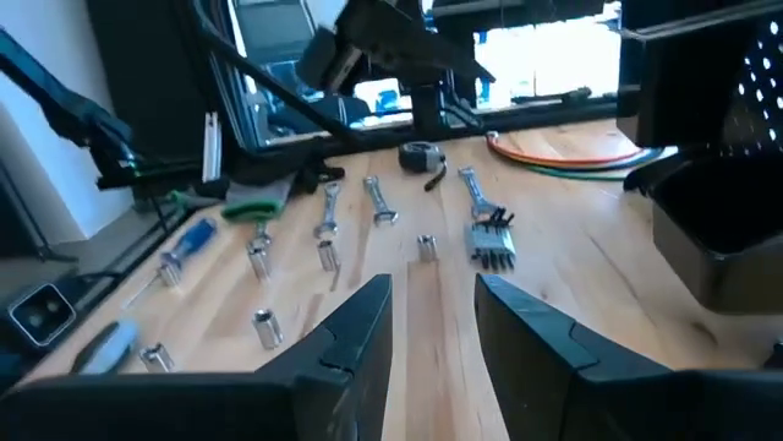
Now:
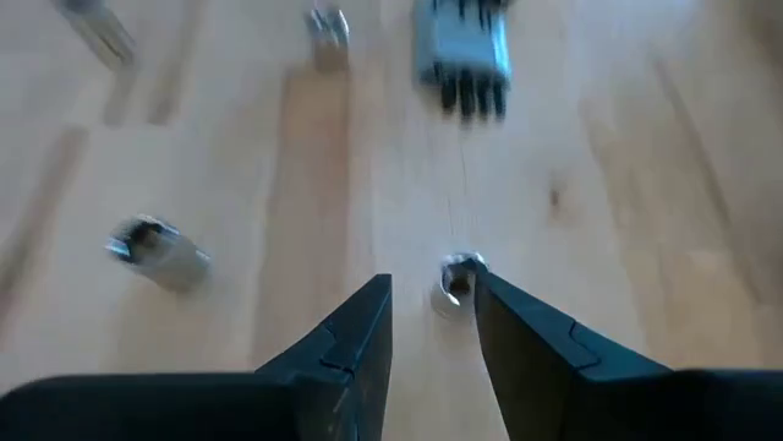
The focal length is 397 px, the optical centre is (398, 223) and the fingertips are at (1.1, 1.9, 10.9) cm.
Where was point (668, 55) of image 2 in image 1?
[597, 235]
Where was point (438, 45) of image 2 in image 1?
[477, 243]
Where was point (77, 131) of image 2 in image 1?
[319, 294]
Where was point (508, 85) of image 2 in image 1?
[514, 255]
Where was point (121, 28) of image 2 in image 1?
[336, 255]
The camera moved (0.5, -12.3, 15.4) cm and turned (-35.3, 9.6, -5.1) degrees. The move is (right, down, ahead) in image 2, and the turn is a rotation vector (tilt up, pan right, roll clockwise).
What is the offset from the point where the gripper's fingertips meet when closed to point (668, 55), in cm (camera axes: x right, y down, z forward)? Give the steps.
Match in image 1: (597, 235)
Lens distortion: small
With the camera's turn undone = (597, 235) rotated by (35.3, -9.6, 5.1) degrees = (554, -12)
Disparity in x = 554 - 668 = -114 px
Pixels from centre = 554 - 398 = 156 px
Depth = (focal length × move right - pixels from centre × move ahead) / disparity = (397 × 0.5 - 156 × 15.4) / (-114) = (198.5 - 2402.4) / (-114) = -2203.9 / (-114) = 19.3 cm
Right of the camera ≈ 13.3 cm
Down from the camera ≈ -8.3 cm
From the fingertips = (right, down, depth) - fingertips = (13.3, -8.3, 19.3) - (1.1, 1.9, 10.9) = (12.2, -10.2, 8.4) cm
Between the fingers? no
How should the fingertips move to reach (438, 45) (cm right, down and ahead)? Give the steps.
Match in image 1: (477, 243)
Lens distortion: small
With the camera's turn undone = (477, 243) rotated by (35.3, -9.6, 5.1) degrees = (425, -21)
Disparity in y = -21 - 45 = -66 px
Pixels from centre = -21 - 223 = -244 px
Depth = (focal length × move down - pixels from centre × move ahead) / disparity = (397 × (-12.3) - (-244) × 15.4) / (-66) = (-4883.1 - (-3757.6)) / (-66) = -1125.5 / (-66) = 17.1 cm
Right of the camera = (x - centre x) × depth / focal length = (438 - 398) × 17.1 / 397 = 1.7 cm
Down from the camera = (y - centre y) × depth / focal length = (45 - 223) × 17.1 / 397 = -7.7 cm
From the fingertips = (right, down, depth) - fingertips = (1.7, -7.7, 17.1) - (1.1, 1.9, 10.9) = (0.6, -9.6, 6.2) cm
Between the fingers? no
